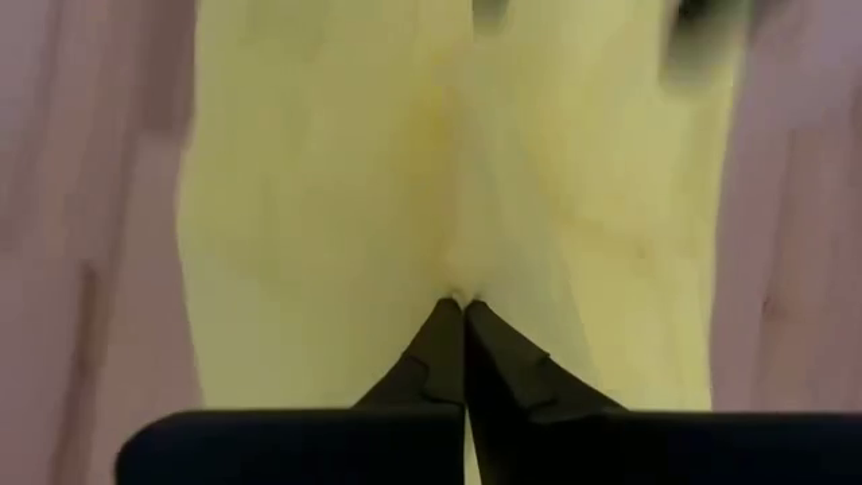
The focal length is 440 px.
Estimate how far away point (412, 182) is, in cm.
18.4
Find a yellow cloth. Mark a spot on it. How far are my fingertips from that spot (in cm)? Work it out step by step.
Where the fingertips would meet: pixel (474, 323), depth: about 11.0 cm
Yellow cloth: pixel (428, 160), depth: about 18.5 cm
Ahead = object depth - fingertip depth = 18.5 - 11.0 = 7.5 cm
Right of the fingertips: about -1.2 cm
Down from the fingertips: about -5.5 cm
Distance = sqrt(ahead^2 + right^2 + down^2) = sqrt(7.5^2 + (-1.2)^2 + (-5.5)^2) = 9.4 cm
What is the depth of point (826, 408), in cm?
26.2
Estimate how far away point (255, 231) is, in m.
0.172
